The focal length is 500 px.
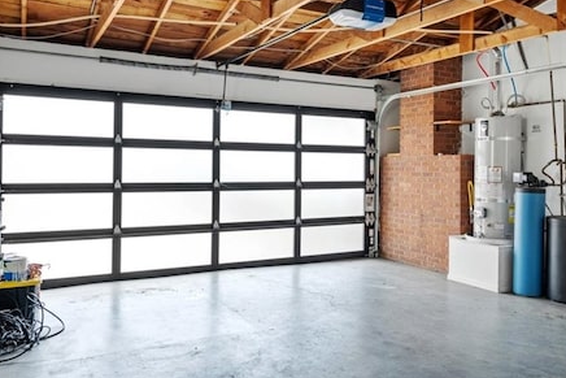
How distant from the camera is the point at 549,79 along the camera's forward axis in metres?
5.80

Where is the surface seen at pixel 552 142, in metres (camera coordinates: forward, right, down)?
(5.81, 3.22, -0.56)

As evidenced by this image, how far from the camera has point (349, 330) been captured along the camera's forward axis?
4385 mm

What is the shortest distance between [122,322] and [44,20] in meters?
3.41

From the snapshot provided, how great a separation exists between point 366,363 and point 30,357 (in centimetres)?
246

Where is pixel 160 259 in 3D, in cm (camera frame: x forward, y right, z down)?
(648, -156, 89)

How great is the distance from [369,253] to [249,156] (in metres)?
2.57

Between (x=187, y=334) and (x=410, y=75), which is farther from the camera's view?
(x=410, y=75)

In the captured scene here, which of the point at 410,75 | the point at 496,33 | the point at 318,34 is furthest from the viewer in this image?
the point at 410,75

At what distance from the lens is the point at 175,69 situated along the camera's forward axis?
644 cm

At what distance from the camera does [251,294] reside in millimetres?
5576

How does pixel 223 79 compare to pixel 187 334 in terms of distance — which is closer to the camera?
pixel 187 334

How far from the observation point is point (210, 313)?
15.9 ft

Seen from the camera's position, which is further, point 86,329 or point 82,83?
point 82,83

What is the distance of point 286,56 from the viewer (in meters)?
7.11

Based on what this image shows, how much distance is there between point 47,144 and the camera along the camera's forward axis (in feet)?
18.9

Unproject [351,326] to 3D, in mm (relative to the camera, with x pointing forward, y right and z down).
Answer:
(4494, 610, 1221)

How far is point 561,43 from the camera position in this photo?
223 inches

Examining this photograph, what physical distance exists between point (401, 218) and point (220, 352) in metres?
4.45

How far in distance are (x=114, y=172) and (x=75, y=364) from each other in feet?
9.58

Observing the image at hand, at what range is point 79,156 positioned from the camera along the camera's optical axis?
5.96m

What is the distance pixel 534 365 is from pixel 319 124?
470cm

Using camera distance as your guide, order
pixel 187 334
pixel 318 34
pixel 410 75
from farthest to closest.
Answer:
1. pixel 410 75
2. pixel 318 34
3. pixel 187 334
